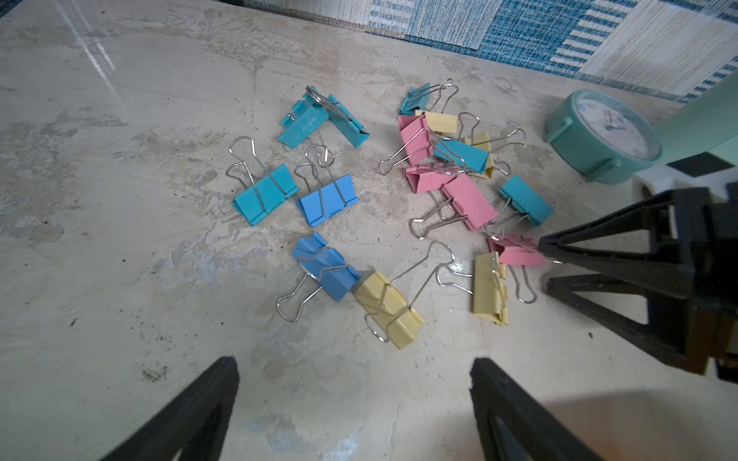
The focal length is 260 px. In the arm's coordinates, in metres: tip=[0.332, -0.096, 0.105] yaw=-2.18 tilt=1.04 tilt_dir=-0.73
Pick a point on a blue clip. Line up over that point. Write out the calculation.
Blue clip: at (325, 265)
Going straight down, the gripper lands at: (329, 381)
Gap right in the picture ≈ -0.009 m
Gap up in the picture ≈ 0.068 m
Picture right, in the arm's axes = (cos(yaw), sin(yaw)) = (cos(-2.18), sin(-2.18)) = (-0.572, -0.820)
Picture up, in the arm's axes = (-sin(yaw), cos(yaw)) = (0.820, -0.572)
Move = gap right × picture right + gap up × picture up = -0.009 × (-0.572, -0.820) + 0.068 × (0.820, -0.572) = (0.061, -0.032) m
New position = tip + move = (0.332, -0.096) + (0.061, -0.032) = (0.393, -0.128) m
Distance to move = √(0.061² + (-0.032)²) = 0.069 m
Already lined up (within 0.02 m)? 0.069 ≥ 0.02, so no
